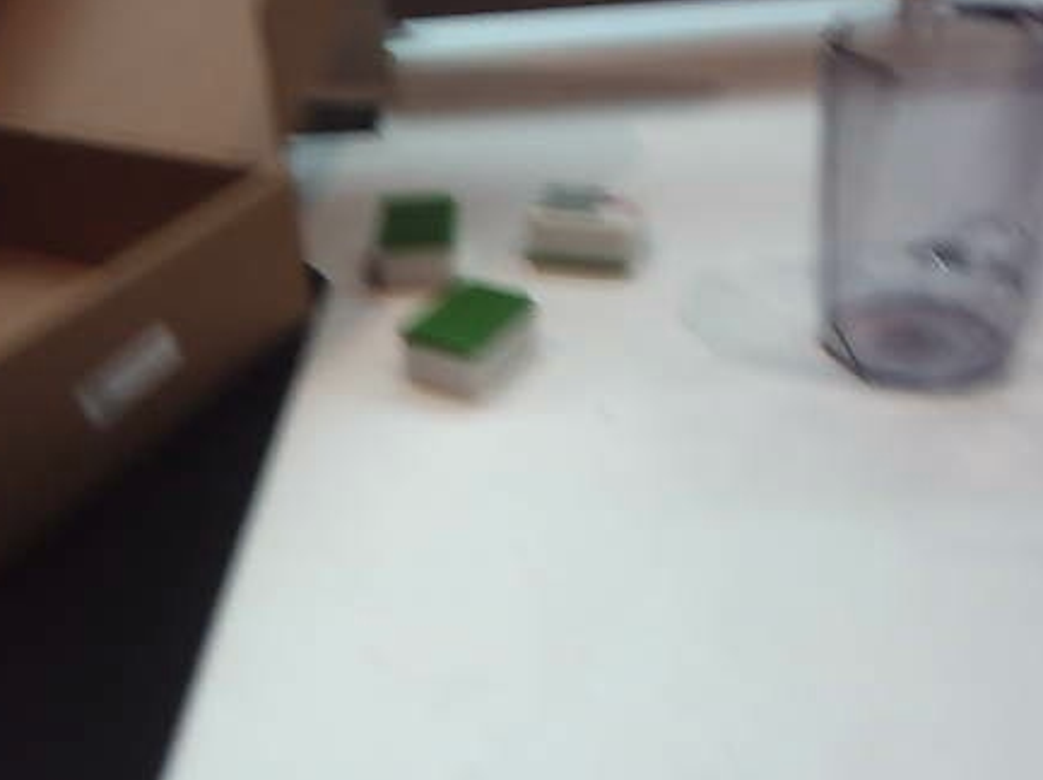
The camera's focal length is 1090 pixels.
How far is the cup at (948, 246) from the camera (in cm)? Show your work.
Actual size: about 12.4 cm
Endpoints: (932, 391), (975, 3)
Apparent size = sqrt((975 - 932)^2 + (391 - 3)^2) = 390 px
Depth = focal length * actual size / apparent size = 1090 * 12.4 / 390 = 34.7 cm
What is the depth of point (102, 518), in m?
0.34
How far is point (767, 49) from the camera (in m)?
0.65
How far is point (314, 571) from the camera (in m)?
0.32
